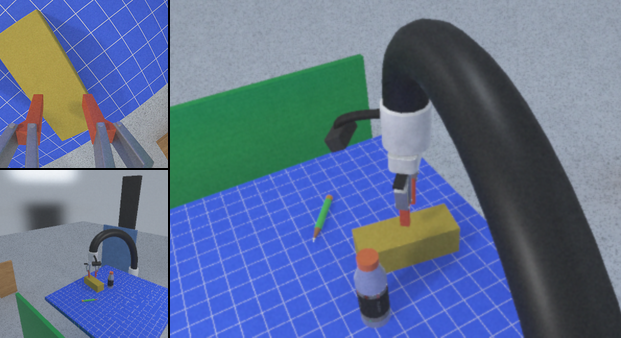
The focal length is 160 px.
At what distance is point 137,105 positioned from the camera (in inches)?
11.51

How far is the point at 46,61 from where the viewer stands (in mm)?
168

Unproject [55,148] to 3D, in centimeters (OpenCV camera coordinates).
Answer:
(-5.4, 13.0, 30.1)

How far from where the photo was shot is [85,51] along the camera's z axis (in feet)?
0.760

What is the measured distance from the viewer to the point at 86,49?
0.757 ft

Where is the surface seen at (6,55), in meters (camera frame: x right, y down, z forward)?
(-0.083, -0.032, 0.156)

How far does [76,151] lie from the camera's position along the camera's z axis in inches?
46.88

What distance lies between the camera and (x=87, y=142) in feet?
3.824

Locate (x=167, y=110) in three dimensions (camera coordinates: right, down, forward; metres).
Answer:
(0.703, 0.211, 1.195)

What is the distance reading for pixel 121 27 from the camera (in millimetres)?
227

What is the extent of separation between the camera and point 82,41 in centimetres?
22.5

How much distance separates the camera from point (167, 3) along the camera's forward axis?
22.4 cm
